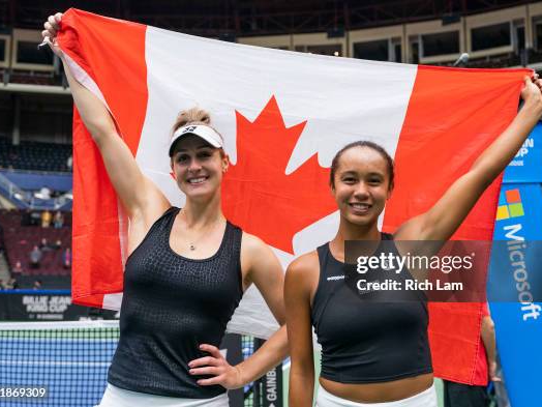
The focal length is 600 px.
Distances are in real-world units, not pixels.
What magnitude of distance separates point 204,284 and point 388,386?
30.2 inches

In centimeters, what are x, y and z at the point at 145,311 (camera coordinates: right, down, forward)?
(-48, 41, 229)

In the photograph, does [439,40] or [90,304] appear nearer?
[90,304]

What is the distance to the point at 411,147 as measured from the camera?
11.5 feet

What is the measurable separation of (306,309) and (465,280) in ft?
2.41

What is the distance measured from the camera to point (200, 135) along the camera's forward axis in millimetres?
2407

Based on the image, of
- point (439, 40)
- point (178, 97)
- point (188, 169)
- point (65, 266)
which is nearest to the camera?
point (188, 169)

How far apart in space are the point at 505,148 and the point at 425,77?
4.34 feet

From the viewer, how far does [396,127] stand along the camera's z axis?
3.56 metres

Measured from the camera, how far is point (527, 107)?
2570mm

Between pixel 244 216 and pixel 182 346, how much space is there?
52.7 inches

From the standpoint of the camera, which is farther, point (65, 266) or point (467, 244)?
point (65, 266)

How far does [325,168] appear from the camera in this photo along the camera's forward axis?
3604 mm

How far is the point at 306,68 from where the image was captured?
3655mm

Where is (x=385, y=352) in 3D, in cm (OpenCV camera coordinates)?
(39, 51, 205)

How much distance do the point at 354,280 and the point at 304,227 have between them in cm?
141

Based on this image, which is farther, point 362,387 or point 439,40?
point 439,40

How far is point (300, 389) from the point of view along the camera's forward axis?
87.7 inches

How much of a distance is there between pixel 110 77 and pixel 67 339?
8.49 meters

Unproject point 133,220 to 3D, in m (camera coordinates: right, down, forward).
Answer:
(-0.62, 0.07, 2.72)

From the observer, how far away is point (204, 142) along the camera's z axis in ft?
8.06

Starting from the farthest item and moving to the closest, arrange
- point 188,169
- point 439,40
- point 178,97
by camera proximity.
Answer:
1. point 439,40
2. point 178,97
3. point 188,169

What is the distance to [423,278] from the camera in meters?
2.18
